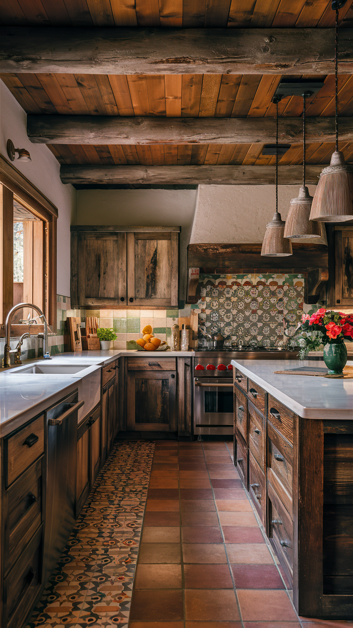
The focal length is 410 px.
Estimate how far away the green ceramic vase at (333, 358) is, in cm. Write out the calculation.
Edges: (335, 343), (335, 374)
True size ≈ 16.9 cm
Size in pixels = 374 - 343 = 31 px
Depth = focal length × true size / size in pixels = 410 × 16.9 / 31 = 223.5 cm
